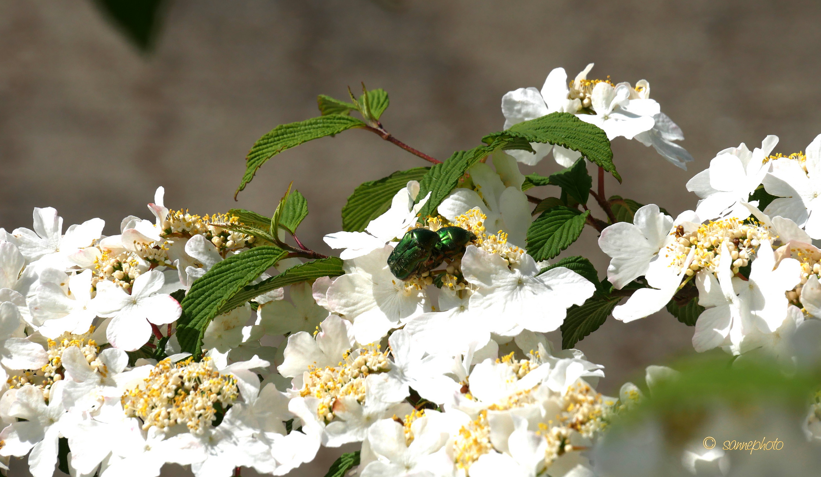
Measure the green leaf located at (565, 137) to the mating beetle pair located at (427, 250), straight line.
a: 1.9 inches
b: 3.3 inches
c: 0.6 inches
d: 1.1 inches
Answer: a
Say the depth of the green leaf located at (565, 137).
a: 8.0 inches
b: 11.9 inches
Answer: a
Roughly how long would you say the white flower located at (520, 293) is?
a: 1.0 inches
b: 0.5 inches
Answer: a
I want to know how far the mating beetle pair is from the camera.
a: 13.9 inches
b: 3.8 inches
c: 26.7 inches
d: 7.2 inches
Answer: d
